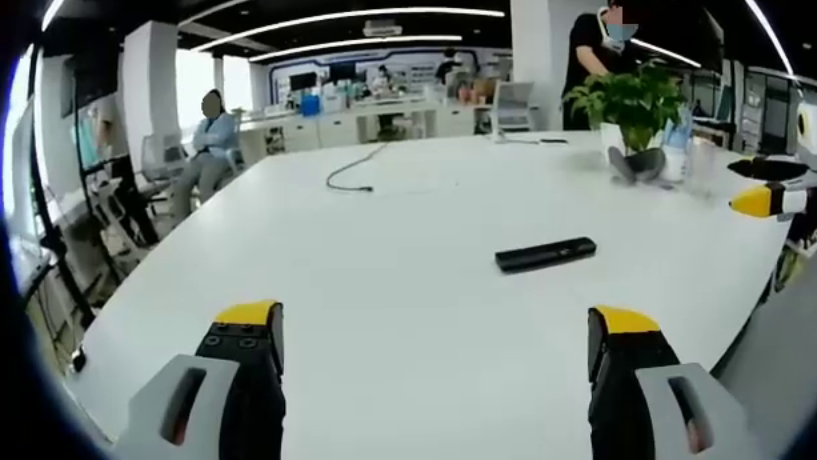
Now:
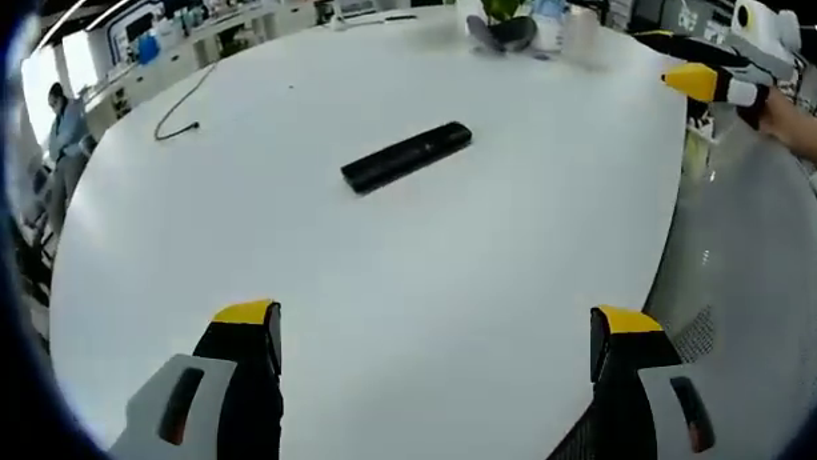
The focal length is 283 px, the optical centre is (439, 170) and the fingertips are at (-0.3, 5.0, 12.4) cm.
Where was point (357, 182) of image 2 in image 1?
[506, 264]
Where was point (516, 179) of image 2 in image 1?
[623, 285]
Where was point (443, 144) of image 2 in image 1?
[574, 251]
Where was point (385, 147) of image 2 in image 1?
[531, 246]
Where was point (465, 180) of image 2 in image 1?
[585, 280]
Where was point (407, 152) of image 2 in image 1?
[547, 252]
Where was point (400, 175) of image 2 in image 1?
[539, 267]
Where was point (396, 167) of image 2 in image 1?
[537, 260]
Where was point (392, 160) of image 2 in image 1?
[534, 255]
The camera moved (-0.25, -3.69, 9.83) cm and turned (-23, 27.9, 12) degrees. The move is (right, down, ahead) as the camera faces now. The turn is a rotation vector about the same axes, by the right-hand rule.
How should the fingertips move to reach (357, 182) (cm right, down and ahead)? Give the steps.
Same point in image 1: (506, 264)
Lens distortion: too large to triangulate
Depth by eye ≈ 26.2 cm
Right of the camera ≈ -7.8 cm
Down from the camera ≈ 1.1 cm
Offset = (right, down, depth) − fingertips = (-7.8, 1.1, 26.2) − (-0.3, 5.0, 12.4) = (-7.5, -3.9, 13.8) cm
Between the fingers? no
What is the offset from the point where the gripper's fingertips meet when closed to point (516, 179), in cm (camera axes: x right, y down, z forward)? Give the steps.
Same point in image 1: (623, 285)
Lens distortion: too large to triangulate
Depth by eye ≈ 28.6 cm
Right of the camera ≈ 8.0 cm
Down from the camera ≈ 0.9 cm
Offset = (right, down, depth) − fingertips = (8.0, 0.9, 28.6) − (-0.3, 5.0, 12.4) = (8.3, -4.1, 16.2) cm
Between the fingers? no
